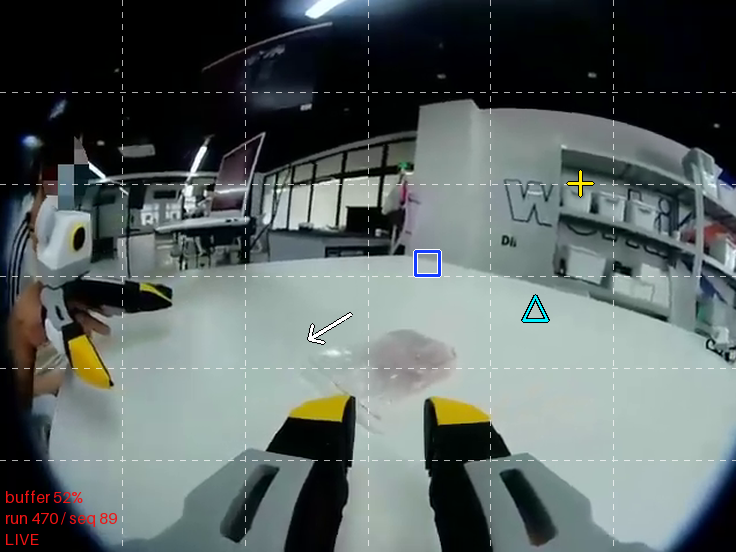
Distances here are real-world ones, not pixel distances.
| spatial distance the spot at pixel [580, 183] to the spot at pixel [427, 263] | 7.1 feet |
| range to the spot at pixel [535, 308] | 1.6 feet |
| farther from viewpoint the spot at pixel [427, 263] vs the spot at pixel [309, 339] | The spot at pixel [427, 263] |
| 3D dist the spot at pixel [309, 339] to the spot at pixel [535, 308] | 1.6 feet |
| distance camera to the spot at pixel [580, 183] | 5.4 feet |
